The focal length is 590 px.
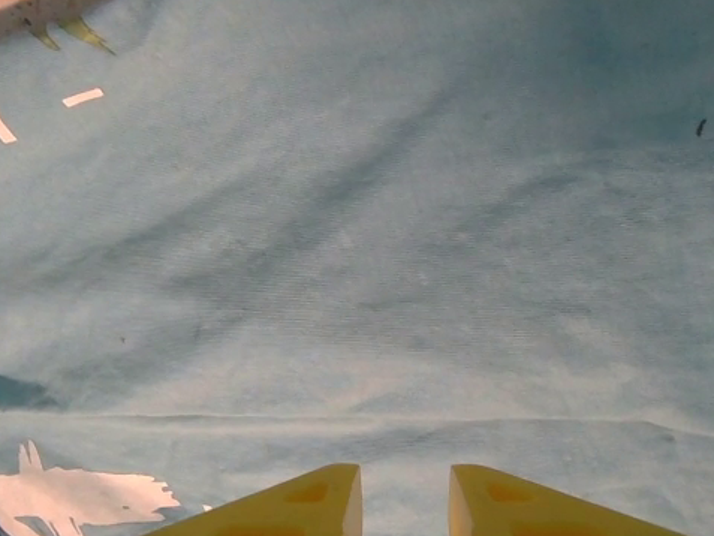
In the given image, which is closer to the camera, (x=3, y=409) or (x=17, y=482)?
(x=3, y=409)

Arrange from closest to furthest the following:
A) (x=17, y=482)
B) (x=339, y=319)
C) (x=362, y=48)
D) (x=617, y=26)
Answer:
(x=617, y=26), (x=362, y=48), (x=339, y=319), (x=17, y=482)

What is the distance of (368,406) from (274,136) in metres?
0.084

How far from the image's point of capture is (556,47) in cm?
12.0

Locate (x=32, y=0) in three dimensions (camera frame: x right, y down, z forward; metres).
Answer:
(-0.089, -0.073, 0.166)

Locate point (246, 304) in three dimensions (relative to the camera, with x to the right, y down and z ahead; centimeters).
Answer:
(-3.3, 1.1, 18.1)

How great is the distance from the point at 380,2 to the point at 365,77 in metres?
0.017

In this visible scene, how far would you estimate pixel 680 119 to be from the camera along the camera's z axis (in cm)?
11.7

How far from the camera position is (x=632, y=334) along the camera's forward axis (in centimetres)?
13.9

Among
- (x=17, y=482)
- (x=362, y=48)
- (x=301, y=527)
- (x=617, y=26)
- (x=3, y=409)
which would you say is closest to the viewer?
(x=301, y=527)

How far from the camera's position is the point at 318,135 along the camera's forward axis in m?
0.149

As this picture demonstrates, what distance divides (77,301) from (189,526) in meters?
0.160

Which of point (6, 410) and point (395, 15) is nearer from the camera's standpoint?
point (395, 15)

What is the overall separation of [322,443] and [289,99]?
0.361ft

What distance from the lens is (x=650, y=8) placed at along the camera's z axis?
111 mm

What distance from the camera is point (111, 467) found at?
0.803 feet

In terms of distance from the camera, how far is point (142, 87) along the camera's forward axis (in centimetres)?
16.3

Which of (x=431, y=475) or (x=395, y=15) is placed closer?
(x=395, y=15)

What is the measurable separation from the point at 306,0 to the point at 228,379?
0.120 meters

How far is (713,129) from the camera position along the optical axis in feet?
0.377

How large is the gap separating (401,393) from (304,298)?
0.131ft

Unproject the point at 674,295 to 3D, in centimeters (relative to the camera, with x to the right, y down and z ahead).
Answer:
(7.4, 0.6, 13.1)

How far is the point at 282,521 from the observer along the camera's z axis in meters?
0.071
